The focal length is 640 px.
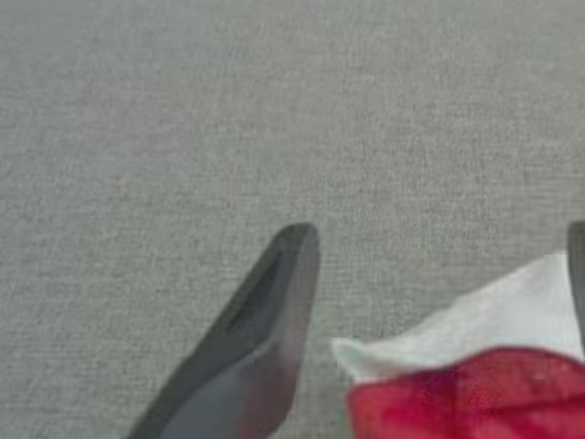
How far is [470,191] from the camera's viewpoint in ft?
0.689

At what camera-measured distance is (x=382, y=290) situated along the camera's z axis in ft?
0.630

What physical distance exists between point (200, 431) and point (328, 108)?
0.599 ft

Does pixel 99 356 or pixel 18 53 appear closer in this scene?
pixel 99 356

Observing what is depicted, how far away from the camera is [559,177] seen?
0.685ft

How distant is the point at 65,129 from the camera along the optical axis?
0.252 m

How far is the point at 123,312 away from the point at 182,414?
13.2cm

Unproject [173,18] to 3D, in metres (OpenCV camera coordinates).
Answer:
(-0.051, -0.088, 0.290)

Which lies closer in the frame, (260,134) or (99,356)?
(99,356)

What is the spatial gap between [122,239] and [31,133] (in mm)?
67

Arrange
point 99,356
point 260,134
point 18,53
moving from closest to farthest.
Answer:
point 99,356 < point 260,134 < point 18,53

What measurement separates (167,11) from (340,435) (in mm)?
207

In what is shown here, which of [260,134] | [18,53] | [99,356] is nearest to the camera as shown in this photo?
[99,356]

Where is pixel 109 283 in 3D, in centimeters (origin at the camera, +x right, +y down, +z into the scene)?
(-5.4, 1.9, 20.7)

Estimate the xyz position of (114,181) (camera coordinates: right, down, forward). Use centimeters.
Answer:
(-6.0, -1.3, 23.3)

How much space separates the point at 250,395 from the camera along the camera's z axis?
0.080m

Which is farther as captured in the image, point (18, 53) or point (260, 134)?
point (18, 53)

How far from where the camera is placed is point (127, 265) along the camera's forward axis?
0.210 meters

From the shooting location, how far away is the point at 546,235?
0.641ft

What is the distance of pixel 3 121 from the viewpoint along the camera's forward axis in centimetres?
25.9

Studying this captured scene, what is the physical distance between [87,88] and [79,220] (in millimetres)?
66

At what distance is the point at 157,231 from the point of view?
0.711ft

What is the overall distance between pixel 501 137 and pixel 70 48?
182mm
